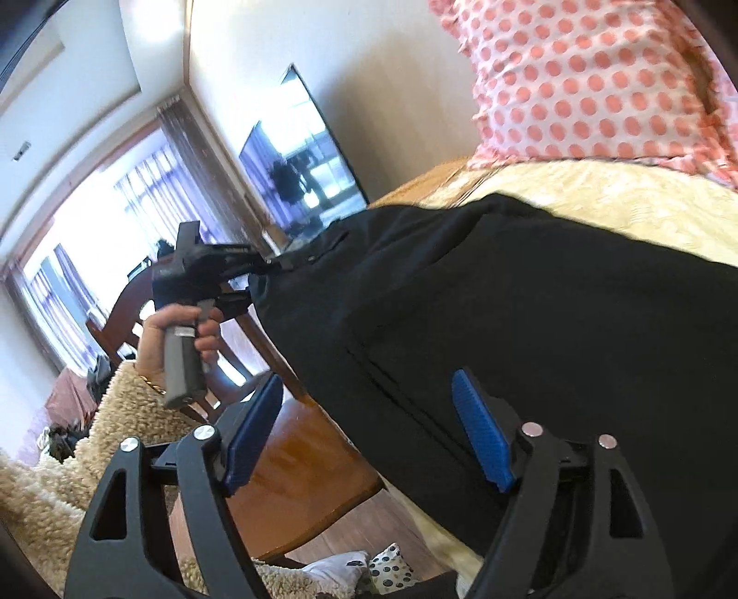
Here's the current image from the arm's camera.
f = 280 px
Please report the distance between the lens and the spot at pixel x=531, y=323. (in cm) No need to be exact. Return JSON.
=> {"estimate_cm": 15}
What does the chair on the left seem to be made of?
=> The chair seems to be made of wood.
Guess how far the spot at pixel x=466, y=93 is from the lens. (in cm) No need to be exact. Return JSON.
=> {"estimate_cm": 51}
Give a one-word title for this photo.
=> Bedroom
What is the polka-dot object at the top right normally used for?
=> Resting your head
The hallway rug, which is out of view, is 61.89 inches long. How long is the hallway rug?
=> The hallway rug is 61.89 inches long.
